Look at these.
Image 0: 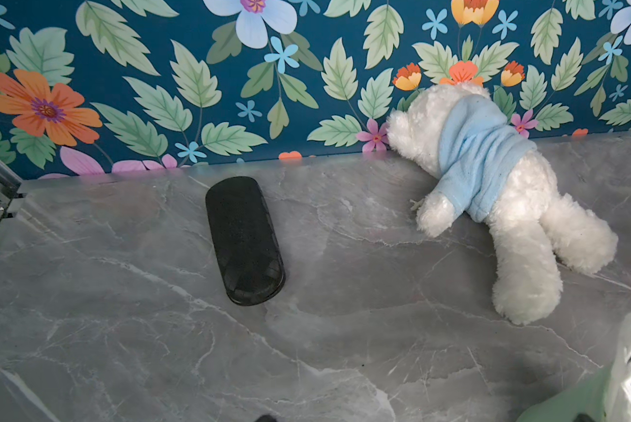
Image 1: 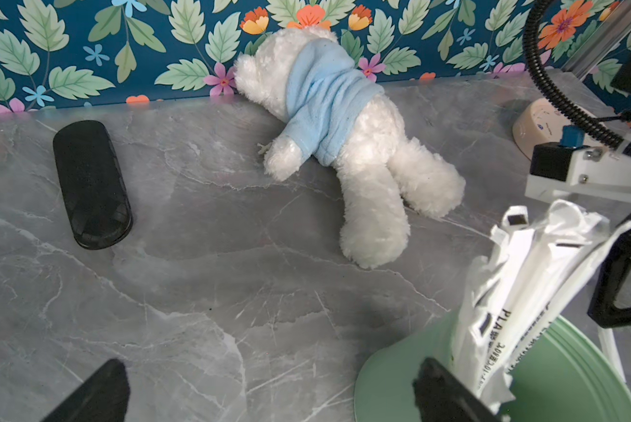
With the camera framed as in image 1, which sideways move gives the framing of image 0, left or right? left
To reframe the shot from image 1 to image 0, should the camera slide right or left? left
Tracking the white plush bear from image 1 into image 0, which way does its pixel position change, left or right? right
